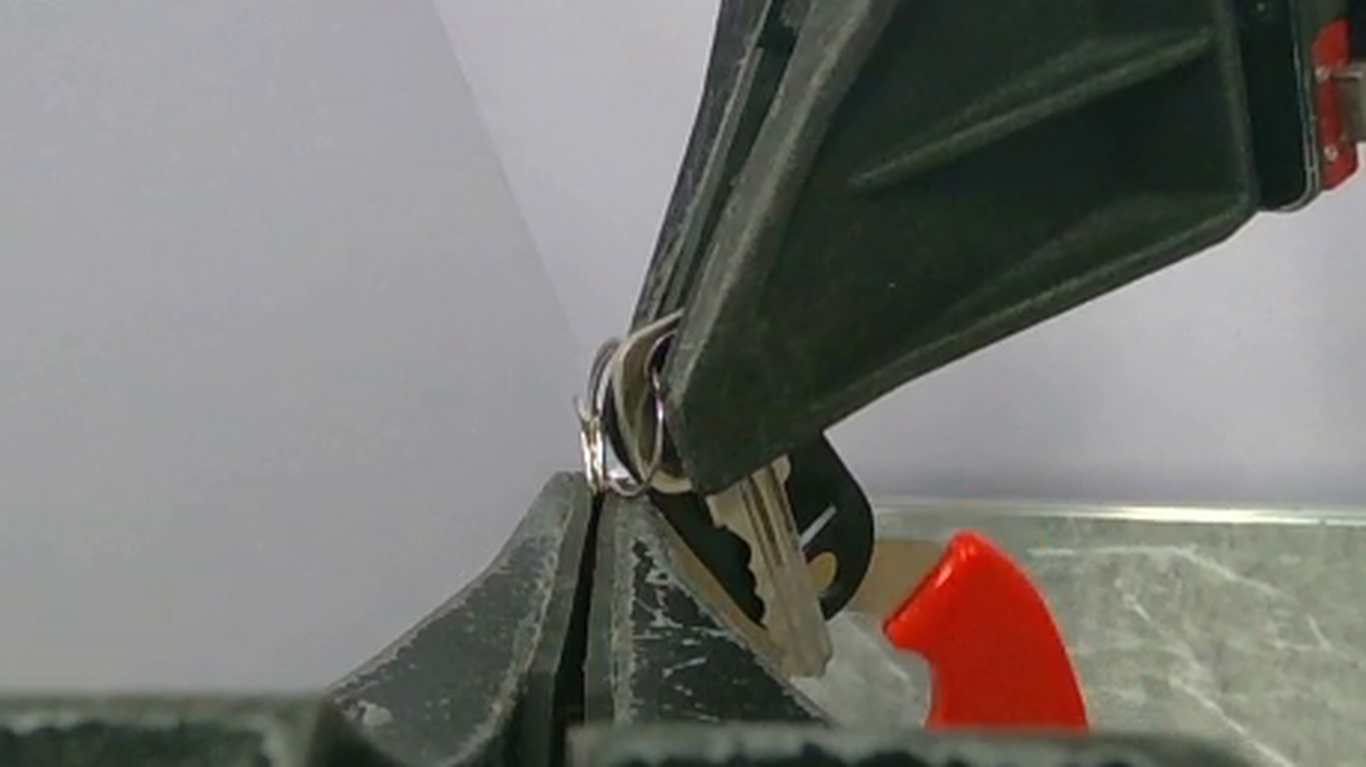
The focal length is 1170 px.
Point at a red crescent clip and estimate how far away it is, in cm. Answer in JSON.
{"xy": [988, 634], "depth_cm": 17.2}
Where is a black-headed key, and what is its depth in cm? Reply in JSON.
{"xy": [830, 514], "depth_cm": 15.0}
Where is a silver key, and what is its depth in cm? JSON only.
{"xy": [782, 577], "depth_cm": 14.5}
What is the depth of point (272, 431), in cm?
78.4
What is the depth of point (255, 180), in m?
0.774
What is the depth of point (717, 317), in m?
0.125
